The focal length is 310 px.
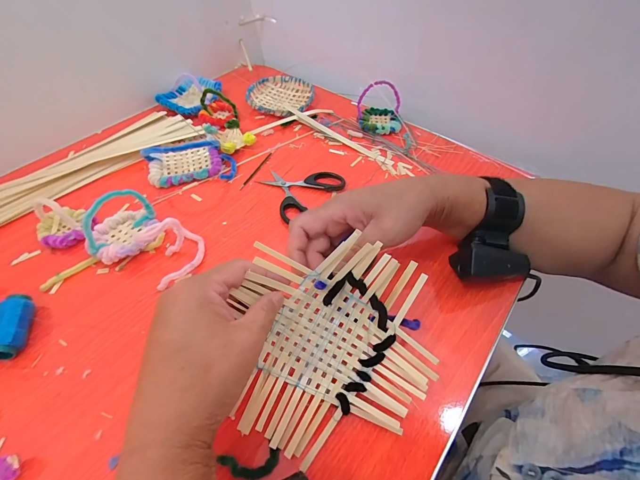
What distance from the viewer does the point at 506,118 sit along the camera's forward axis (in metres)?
0.438

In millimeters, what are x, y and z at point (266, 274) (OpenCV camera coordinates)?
(-40, 26, 231)

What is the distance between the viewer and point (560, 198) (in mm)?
283

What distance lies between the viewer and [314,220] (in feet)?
0.816

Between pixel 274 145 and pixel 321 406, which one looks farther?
pixel 274 145

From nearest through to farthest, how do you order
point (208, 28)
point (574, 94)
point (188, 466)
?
point (188, 466) < point (574, 94) < point (208, 28)

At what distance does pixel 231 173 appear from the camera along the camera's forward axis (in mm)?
407

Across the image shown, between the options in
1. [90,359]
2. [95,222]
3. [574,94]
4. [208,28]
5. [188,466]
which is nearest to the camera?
[188,466]

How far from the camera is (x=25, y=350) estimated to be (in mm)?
272

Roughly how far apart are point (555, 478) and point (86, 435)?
326 millimetres

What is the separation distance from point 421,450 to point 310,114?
0.442 m

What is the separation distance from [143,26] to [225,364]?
2.164ft

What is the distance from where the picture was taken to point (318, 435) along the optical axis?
23.1 cm

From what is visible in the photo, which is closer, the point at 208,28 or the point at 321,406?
the point at 321,406

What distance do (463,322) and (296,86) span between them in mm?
462

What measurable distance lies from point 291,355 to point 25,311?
24.5 cm

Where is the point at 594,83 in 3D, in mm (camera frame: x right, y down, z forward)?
(347, -197, 386)

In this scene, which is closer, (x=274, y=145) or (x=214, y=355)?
(x=214, y=355)

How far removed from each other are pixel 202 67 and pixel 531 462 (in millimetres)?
746

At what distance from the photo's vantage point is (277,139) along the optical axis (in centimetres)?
46.2

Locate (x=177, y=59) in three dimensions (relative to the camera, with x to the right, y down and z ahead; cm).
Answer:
(-28.2, -35.6, 60.4)

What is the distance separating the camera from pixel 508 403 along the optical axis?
1.323 feet

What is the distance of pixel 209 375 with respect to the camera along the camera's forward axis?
0.164 metres
